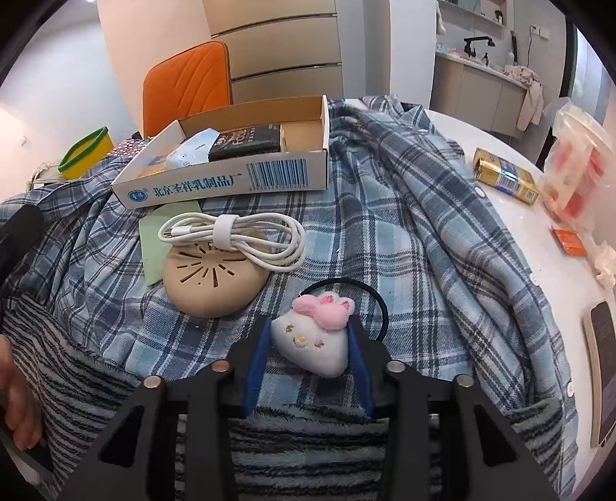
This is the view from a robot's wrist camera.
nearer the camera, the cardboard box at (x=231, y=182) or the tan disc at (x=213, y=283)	the tan disc
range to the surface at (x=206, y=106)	40.9 cm
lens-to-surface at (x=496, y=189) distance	19.9 cm
